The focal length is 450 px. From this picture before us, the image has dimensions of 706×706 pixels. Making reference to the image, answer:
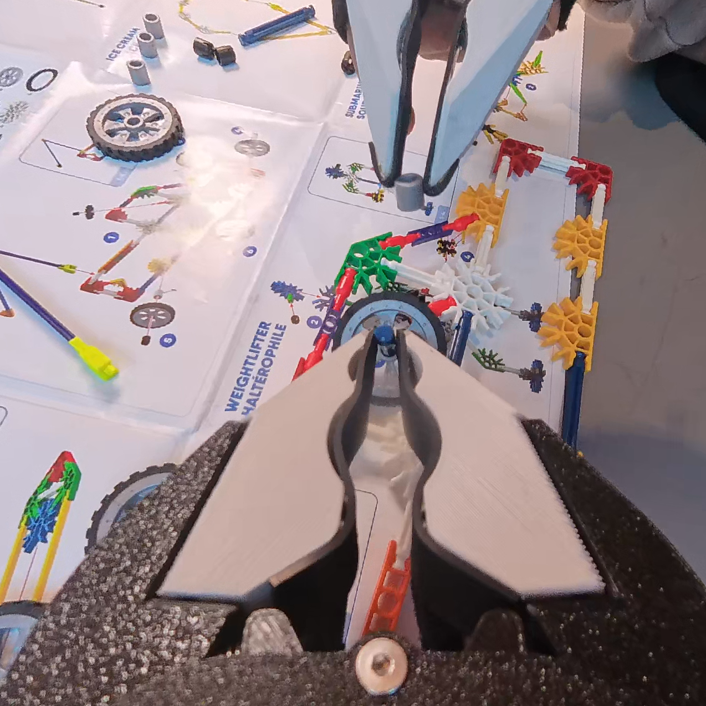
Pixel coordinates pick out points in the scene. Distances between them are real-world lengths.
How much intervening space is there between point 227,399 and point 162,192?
121mm

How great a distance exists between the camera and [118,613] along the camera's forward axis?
6.2cm

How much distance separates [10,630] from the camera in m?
0.142

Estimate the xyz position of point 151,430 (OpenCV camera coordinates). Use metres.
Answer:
(-0.077, 0.031, 0.179)

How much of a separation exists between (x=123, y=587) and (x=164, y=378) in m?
0.134

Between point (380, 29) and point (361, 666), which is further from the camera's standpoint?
point (380, 29)

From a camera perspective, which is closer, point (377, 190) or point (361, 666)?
point (361, 666)

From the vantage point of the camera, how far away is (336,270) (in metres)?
0.217

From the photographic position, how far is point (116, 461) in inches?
6.82

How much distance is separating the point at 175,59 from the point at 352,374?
274 mm

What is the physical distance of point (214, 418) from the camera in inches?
7.14

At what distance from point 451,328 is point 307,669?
15.8 centimetres

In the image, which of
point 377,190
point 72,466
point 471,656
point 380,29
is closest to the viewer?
point 471,656

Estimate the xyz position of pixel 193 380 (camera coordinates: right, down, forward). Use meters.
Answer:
(-0.064, 0.013, 0.189)

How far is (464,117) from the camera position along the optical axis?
0.143 metres

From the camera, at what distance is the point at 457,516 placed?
7.2 centimetres

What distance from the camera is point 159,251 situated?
222 mm

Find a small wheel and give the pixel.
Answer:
(393, 321)
